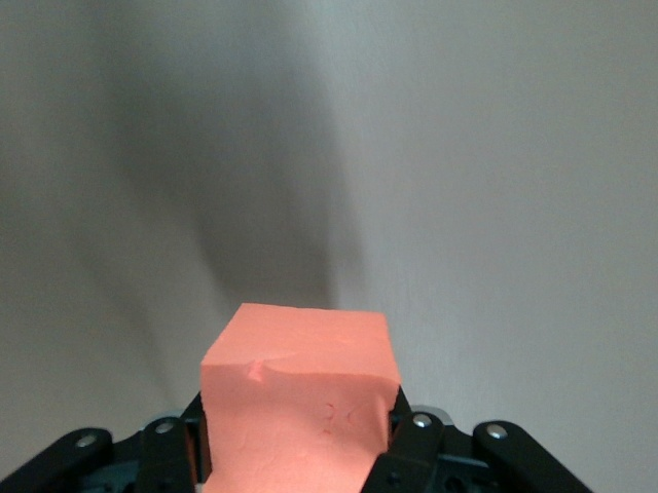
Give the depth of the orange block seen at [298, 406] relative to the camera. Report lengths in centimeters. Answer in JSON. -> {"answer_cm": 12.4}
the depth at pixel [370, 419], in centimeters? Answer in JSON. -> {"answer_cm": 12.5}
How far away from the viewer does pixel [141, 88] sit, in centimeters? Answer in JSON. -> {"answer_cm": 24.3}
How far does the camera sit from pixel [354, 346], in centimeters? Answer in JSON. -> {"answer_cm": 14.6}
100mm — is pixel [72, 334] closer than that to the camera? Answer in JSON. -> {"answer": false}
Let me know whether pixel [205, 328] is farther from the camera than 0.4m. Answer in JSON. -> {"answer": false}
